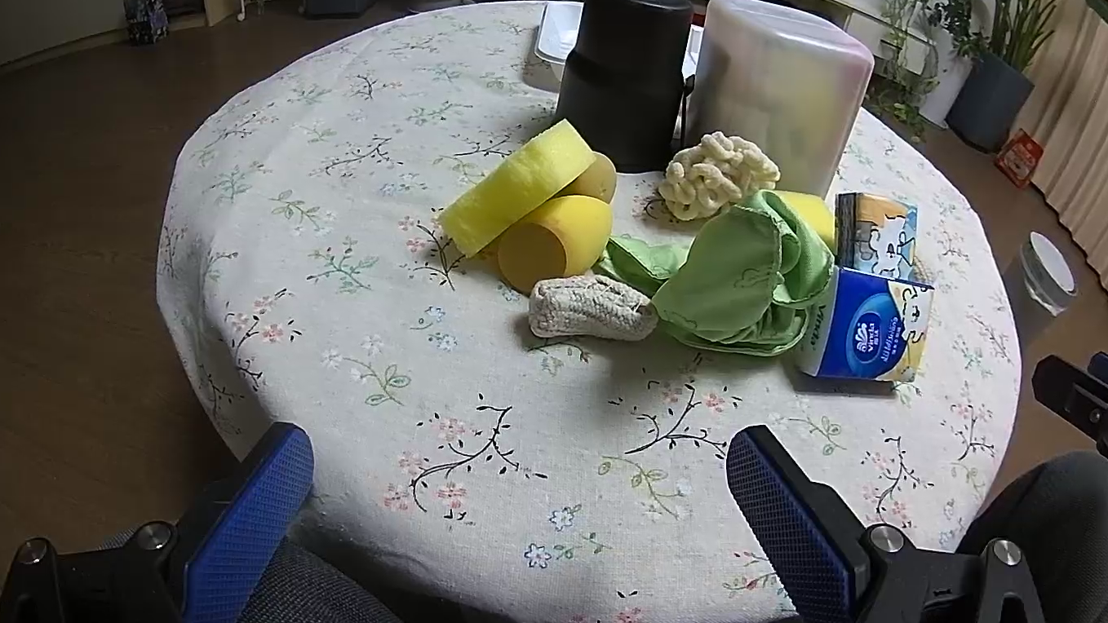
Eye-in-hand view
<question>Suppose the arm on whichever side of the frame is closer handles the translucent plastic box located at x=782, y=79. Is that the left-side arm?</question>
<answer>no</answer>
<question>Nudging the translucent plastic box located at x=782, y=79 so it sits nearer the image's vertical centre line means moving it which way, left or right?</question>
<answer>left</answer>
